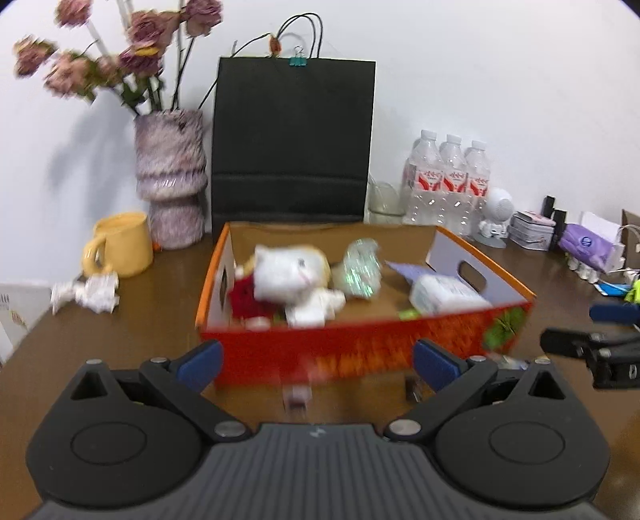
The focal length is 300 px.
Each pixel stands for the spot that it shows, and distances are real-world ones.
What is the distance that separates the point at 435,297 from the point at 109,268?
0.443 m

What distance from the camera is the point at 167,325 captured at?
30.3 centimetres

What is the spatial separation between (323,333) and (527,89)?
76.4 centimetres

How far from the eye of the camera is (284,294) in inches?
10.44

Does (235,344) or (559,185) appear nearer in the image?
(235,344)

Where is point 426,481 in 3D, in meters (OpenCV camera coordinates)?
(0.020, 0.039, 0.042)

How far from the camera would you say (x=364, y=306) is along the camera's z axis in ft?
1.191

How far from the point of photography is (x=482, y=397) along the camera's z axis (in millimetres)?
76

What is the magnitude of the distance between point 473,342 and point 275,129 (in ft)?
1.308

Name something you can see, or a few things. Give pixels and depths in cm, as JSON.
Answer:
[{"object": "box", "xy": [360, 353], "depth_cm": 23.2}]

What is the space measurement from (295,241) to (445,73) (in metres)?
0.483

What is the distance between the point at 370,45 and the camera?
1.505 ft

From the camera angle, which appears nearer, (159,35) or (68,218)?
(159,35)

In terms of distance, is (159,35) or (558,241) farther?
(558,241)

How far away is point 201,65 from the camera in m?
0.443

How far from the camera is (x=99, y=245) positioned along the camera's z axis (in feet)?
1.126

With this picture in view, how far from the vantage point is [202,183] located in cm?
47.6

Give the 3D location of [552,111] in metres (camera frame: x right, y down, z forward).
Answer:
(0.620, -0.414, 0.525)
